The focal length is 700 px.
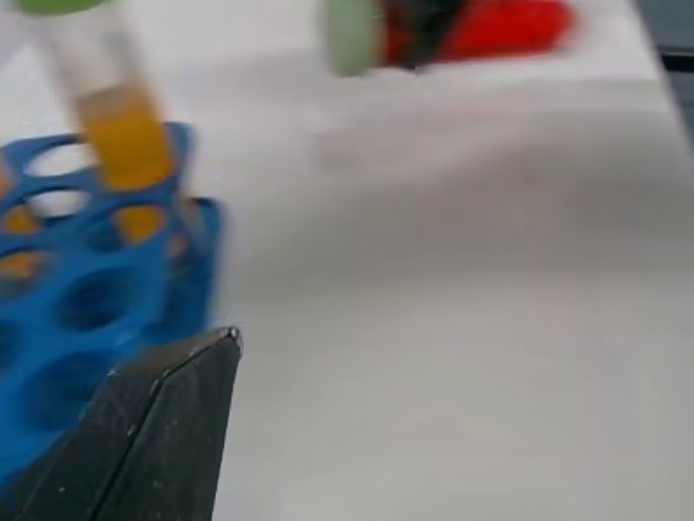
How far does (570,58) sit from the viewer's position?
1.242 ft

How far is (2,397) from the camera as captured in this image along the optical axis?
0.603 ft

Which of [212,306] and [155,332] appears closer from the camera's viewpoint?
[155,332]

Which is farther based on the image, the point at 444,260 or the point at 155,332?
the point at 444,260

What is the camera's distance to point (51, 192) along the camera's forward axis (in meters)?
0.265

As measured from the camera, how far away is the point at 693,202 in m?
0.270

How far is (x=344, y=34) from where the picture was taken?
0.270m

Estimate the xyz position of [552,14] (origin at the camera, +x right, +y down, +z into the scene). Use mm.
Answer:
(110, -131, 370)

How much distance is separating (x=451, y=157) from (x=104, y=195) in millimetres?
149

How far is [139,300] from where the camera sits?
0.214 m

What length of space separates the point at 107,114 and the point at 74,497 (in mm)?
198

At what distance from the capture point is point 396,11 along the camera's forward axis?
10.22 inches

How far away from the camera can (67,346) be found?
197mm

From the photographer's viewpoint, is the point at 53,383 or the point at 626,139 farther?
the point at 626,139

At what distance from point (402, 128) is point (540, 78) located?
8.5 cm

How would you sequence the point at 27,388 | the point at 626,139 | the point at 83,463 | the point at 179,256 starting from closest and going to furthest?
the point at 83,463, the point at 27,388, the point at 179,256, the point at 626,139

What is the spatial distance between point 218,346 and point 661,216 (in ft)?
0.740

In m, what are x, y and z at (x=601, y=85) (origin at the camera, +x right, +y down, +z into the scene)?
(0.131, -0.090, 0.352)

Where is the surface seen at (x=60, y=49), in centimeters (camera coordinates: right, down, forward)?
(-8.7, -6.4, 22.5)

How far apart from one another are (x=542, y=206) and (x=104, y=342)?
176 mm

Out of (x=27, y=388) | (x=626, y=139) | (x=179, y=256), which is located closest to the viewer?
(x=27, y=388)

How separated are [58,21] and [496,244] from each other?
0.164 metres

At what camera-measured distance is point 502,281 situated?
250 millimetres
